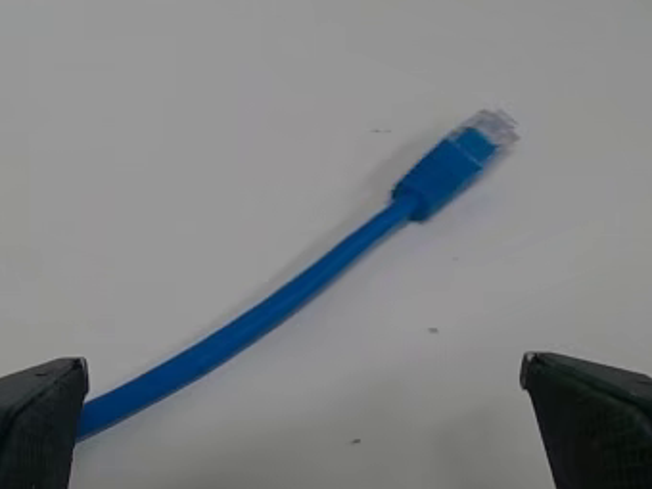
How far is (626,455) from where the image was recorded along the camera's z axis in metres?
0.080

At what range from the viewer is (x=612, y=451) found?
8.2 centimetres

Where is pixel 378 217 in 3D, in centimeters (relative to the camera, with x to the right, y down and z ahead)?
(1.0, -0.5, 15.7)

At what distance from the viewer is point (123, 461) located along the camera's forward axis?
4.25 inches

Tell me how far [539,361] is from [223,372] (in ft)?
0.167

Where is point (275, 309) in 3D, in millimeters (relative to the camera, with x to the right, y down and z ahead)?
(-9, 12, 133)

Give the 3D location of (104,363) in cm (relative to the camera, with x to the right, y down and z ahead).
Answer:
(-3.7, 2.0, 12.3)

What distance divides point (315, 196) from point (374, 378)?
51 millimetres

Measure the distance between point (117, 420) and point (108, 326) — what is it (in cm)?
2.3

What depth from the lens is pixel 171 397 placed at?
119 mm

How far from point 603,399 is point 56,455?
61 millimetres

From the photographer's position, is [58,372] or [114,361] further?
[114,361]

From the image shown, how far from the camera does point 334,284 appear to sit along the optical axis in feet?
0.492

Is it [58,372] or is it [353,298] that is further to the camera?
[353,298]

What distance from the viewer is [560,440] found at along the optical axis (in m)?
0.096

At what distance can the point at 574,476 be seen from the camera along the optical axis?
0.300 ft

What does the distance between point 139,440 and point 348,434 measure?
0.034 metres

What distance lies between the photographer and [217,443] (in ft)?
0.378

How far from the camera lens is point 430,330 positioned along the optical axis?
0.147 m
